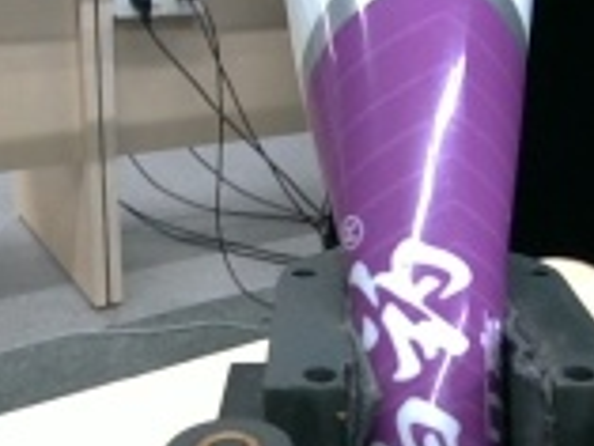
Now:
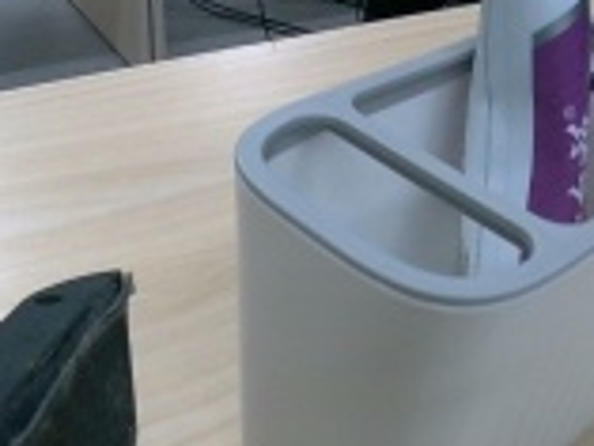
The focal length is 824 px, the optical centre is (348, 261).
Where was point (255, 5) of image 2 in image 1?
[214, 228]
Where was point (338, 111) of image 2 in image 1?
out of view
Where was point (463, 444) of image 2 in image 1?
out of view
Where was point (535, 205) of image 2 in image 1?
out of view
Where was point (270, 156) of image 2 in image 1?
out of view
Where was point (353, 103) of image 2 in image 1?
out of view
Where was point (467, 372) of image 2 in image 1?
out of view
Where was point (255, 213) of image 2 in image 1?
out of view
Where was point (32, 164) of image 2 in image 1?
out of view
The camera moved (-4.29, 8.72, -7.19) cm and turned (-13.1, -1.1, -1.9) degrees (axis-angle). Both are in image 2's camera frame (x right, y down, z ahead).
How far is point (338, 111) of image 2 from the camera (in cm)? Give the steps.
Same point in image 1: out of view, so can't triangulate
Depth by eye ≈ 19.6 cm
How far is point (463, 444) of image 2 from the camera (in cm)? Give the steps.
Same point in image 1: out of view, so can't triangulate
Depth by eye ≈ 18.2 cm
